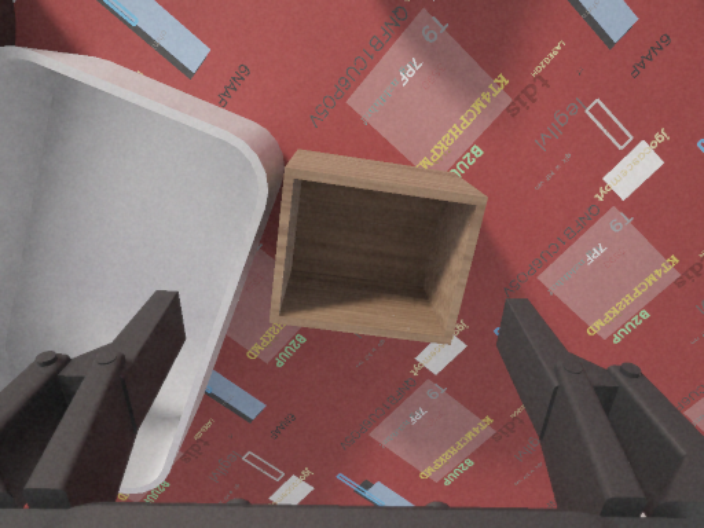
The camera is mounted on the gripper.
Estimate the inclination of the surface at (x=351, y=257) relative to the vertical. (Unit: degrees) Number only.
90
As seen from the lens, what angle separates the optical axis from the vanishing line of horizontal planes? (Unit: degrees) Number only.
70
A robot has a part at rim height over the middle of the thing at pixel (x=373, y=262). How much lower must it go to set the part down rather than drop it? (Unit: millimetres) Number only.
61
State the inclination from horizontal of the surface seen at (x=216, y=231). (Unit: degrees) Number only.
0
